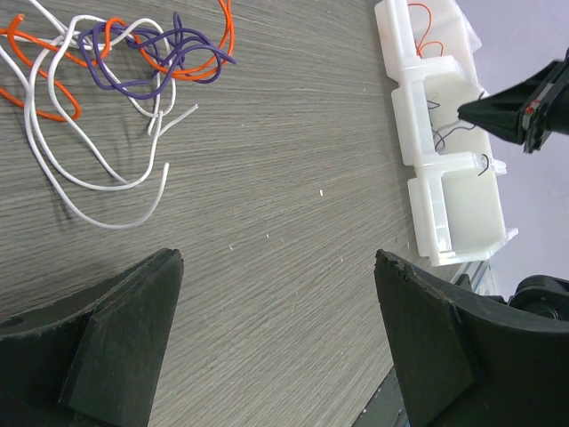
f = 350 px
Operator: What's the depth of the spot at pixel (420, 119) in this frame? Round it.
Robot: Approx. 0.42 m
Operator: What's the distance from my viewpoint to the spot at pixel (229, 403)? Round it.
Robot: Approx. 0.20 m
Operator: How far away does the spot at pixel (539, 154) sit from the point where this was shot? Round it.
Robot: Approx. 0.65 m
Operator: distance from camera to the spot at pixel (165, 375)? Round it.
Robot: Approx. 0.17 m
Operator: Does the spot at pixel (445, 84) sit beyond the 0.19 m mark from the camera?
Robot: Yes
